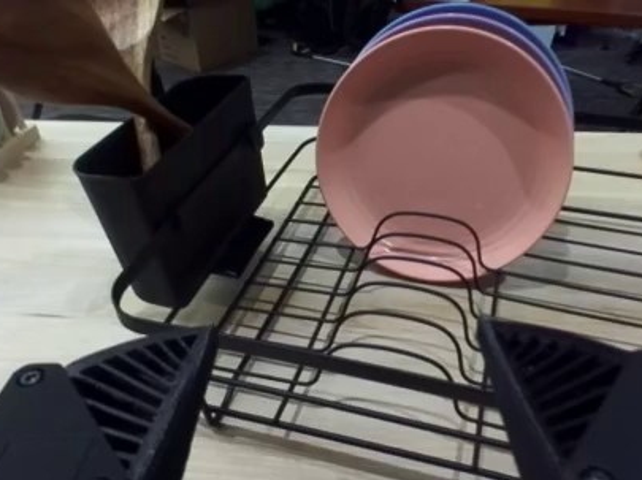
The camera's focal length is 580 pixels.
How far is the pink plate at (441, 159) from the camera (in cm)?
39.0
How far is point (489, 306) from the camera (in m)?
0.41
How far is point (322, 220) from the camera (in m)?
0.49
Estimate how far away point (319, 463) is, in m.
0.32
